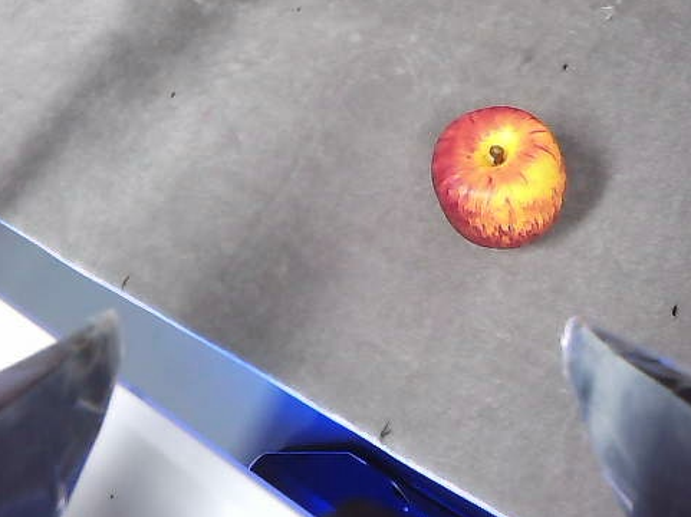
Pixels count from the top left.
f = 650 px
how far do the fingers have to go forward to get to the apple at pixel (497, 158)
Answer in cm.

20.6 cm forward.

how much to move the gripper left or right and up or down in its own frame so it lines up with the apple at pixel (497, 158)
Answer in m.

Shift 0.078 m to the right and 0.024 m down.

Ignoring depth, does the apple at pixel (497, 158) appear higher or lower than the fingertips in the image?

The apple at pixel (497, 158) is higher in the image.

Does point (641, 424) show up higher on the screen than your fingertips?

No.

